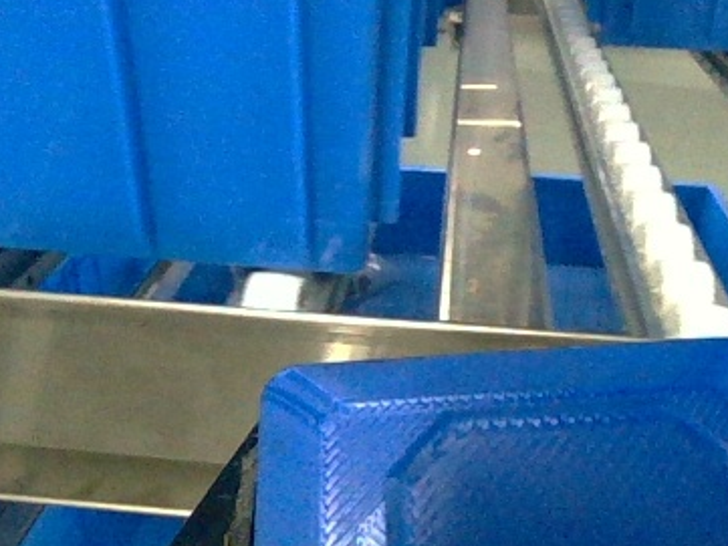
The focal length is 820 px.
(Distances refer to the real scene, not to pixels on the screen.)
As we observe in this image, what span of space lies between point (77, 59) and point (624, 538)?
0.277 m

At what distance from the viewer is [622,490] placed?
65mm

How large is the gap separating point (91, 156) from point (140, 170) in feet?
0.063

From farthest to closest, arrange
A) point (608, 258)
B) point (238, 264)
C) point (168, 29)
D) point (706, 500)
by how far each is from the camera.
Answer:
point (608, 258), point (238, 264), point (168, 29), point (706, 500)

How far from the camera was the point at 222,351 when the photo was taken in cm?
27.5

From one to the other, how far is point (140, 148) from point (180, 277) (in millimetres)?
70

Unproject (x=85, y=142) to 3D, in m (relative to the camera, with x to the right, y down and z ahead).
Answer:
(-0.103, -0.049, 0.310)

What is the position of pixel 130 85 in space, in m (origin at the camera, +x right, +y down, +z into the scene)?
(-0.083, -0.067, 0.295)

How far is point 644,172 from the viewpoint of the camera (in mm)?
441

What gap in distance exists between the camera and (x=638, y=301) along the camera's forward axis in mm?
356

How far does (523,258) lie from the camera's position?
0.322 meters

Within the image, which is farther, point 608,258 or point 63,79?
point 608,258

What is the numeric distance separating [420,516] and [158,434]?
0.789ft

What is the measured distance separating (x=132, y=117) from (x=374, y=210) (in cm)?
9.8

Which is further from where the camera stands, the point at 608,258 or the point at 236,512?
the point at 608,258

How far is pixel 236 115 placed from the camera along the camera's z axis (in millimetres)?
298

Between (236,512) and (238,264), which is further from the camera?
(238,264)

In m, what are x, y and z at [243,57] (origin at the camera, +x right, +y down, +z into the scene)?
(-0.042, -0.075, 0.286)

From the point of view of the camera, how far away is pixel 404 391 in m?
0.068

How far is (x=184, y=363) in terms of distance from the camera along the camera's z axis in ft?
0.913

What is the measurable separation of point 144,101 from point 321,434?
25.7 centimetres

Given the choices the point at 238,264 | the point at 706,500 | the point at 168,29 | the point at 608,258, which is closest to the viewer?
the point at 706,500

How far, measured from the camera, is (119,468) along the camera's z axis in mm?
303
